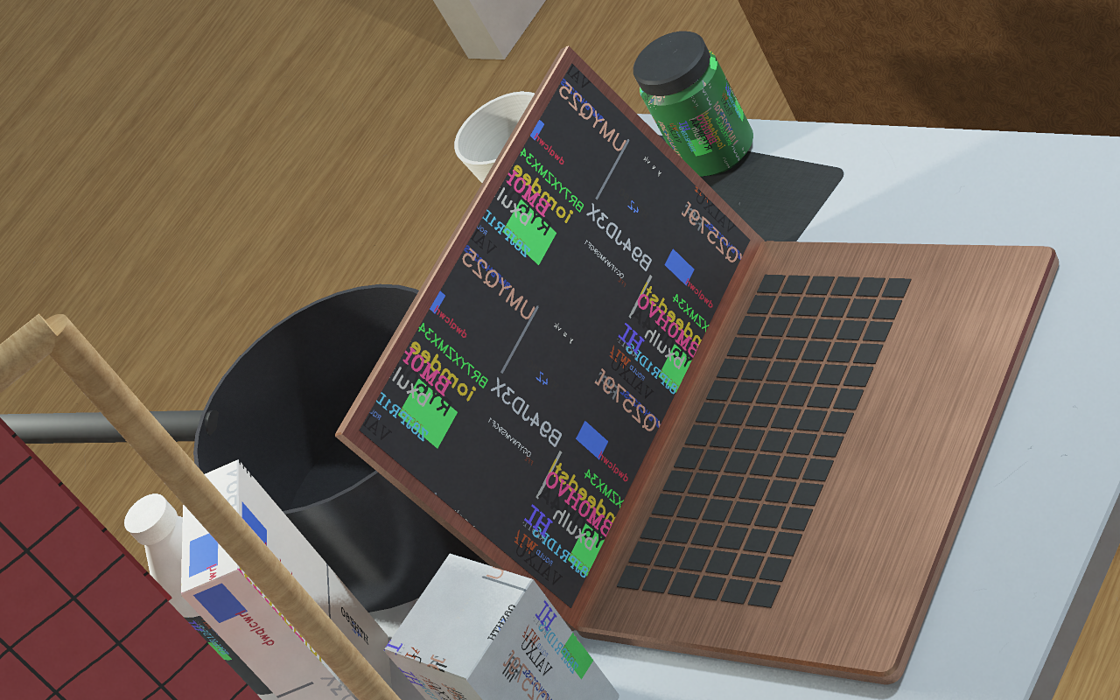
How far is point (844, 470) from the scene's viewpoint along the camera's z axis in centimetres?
127.9

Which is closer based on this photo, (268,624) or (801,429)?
(268,624)

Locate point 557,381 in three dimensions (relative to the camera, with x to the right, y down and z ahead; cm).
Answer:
(-0.1, 2.0, 131.7)

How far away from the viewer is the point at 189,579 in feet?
3.92

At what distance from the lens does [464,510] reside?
1.25 metres

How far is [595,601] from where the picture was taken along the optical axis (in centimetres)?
129.6

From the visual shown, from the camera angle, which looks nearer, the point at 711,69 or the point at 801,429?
the point at 801,429

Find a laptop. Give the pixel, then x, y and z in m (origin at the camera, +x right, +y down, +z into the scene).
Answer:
(695, 400), at (0.090, 0.034, 1.377)

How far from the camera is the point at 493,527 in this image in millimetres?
1264

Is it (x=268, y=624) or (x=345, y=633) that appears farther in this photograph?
(x=345, y=633)

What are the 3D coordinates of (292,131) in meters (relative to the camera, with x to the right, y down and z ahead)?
(-0.448, -0.366, 3.461)

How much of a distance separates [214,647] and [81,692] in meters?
0.32

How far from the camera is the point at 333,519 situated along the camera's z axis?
1321 mm

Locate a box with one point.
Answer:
[492, 640]

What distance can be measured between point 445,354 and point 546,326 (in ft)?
0.27

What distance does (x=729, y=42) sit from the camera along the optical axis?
10.155 ft

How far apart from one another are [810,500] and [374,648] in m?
0.30

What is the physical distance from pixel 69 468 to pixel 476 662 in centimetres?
206.8

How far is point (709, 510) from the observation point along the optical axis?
1304 millimetres
